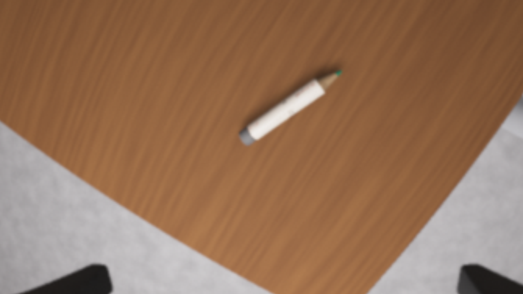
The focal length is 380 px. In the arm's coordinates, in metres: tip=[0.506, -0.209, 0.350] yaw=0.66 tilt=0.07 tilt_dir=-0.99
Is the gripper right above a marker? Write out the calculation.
Marker: pixel (286, 108)
Where the gripper would land: (303, 110)
Offset right in the picture ≈ -0.015 m
Offset up in the picture ≈ 0.004 m
Picture right, in the arm's axes = (cos(yaw), sin(yaw)) = (cos(0.66), sin(0.66)) = (0.790, 0.613)
Picture up, in the arm's axes = (-sin(yaw), cos(yaw)) = (-0.613, 0.790)
Move = offset right × picture right + offset up × picture up = -0.015 × (0.790, 0.613) + 0.004 × (-0.613, 0.790) = (-0.014, -0.006) m
Target = tip + move = (0.506, -0.209) + (-0.014, -0.006) = (0.492, -0.215) m
Distance to move = √((-0.014)² + (-0.006)²) = 0.015 m
Lined up (within 0.02 m)? 0.015 < 0.02, so yes
